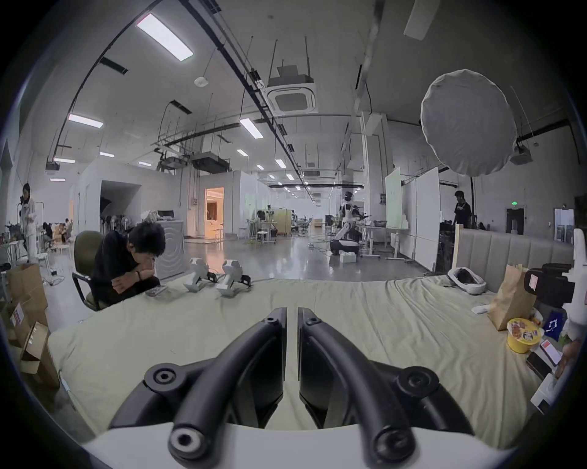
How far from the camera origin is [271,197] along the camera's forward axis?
752.9cm

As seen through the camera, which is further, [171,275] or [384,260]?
[384,260]

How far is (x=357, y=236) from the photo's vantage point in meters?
4.36

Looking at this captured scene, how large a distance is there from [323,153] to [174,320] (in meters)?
8.01

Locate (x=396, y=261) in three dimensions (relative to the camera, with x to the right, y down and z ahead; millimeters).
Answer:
(2220, 560, 3286)

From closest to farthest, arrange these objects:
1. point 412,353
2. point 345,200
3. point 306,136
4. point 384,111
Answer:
point 412,353
point 345,200
point 384,111
point 306,136

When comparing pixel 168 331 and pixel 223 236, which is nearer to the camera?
pixel 168 331

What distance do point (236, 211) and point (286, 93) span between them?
506.7 centimetres

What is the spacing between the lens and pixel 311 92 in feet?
8.00

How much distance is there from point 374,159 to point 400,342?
20.569 feet

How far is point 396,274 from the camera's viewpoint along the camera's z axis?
254.1 cm

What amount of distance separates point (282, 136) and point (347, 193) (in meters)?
3.80

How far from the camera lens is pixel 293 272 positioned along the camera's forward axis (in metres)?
2.97

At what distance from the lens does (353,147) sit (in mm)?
6231

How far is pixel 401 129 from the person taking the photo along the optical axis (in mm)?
5279

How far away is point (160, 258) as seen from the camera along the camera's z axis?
189.0 cm

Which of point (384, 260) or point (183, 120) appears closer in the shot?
point (384, 260)

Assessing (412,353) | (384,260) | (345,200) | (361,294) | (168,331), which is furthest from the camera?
(345,200)

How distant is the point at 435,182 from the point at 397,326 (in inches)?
108.66

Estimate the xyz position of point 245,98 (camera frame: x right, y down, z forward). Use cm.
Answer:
(-134.8, -388.1, 380.8)

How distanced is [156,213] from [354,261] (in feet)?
11.86

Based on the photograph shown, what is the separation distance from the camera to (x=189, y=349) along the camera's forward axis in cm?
38.0

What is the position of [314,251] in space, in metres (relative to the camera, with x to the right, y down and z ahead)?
(0.558, 0.435, 4.605)
